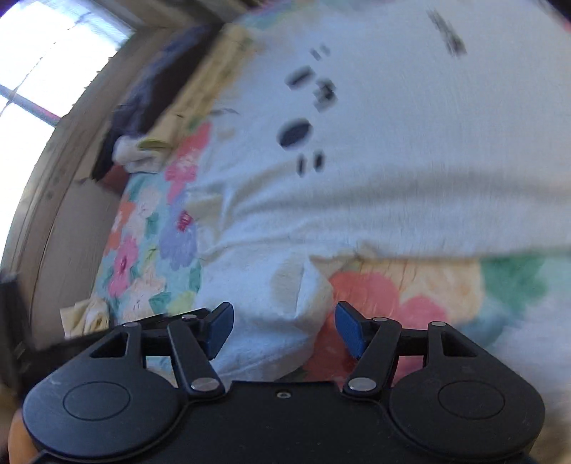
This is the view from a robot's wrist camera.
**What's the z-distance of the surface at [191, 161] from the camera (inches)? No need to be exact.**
About 19in

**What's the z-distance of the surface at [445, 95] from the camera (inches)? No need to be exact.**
About 8in

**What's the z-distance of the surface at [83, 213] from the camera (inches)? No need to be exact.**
About 34in

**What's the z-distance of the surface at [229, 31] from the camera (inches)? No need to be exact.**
About 21in

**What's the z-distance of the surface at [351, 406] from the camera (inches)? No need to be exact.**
About 2in

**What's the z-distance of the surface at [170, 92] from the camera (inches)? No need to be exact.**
About 20in

